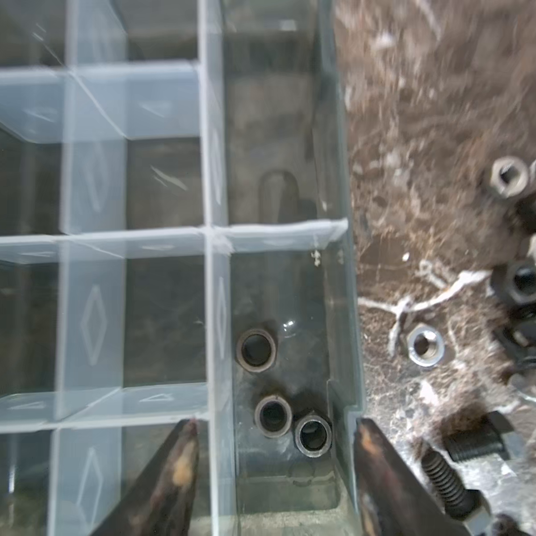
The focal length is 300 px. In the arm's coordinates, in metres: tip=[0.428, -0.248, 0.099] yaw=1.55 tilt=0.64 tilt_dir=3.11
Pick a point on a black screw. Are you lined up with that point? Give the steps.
Black screw: pixel (494, 438)
Where the gripper would land if it went straight down: (274, 383)
Offset right in the picture ≈ 0.117 m
Offset up in the picture ≈ -0.025 m
Picture right, in the arm's axes = (cos(yaw), sin(yaw)) = (cos(1.55), sin(1.55)) = (0.021, 1.000)
Picture up, in the arm's axes = (-sin(yaw), cos(yaw)) = (-1.000, 0.021)
Move = offset right * picture right + offset up * picture up = 0.117 * (0.021, 1.000) + (-0.025) * (-1.000, 0.021) = (0.027, 0.116) m
Goal = tip + move = (0.428, -0.248) + (0.027, 0.116) = (0.455, -0.132) m
Length of the move = sqrt(0.027^2 + 0.116^2) = 0.119 m
Lined up (within 0.02 m)? 0.119 >= 0.02, so no
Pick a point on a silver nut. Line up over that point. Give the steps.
Silver nut: pixel (508, 173)
Where the gripper would land if it went straight down: (274, 383)
Offset right in the picture ≈ 0.149 m
Offset up in the picture ≈ 0.119 m
Picture right, in the arm's axes = (cos(yaw), sin(yaw)) = (cos(1.55), sin(1.55)) = (0.021, 1.000)
Picture up, in the arm's axes = (-sin(yaw), cos(yaw)) = (-1.000, 0.021)
Move = offset right * picture right + offset up * picture up = 0.149 * (0.021, 1.000) + 0.119 * (-1.000, 0.021) = (-0.116, 0.151) m
Goal = tip + move = (0.428, -0.248) + (-0.116, 0.151) = (0.312, -0.097) m
Length of the move = sqrt((-0.116)^2 + 0.151^2) = 0.190 m
Lined up before the move (within 0.02 m)? 0.190 >= 0.02, so no
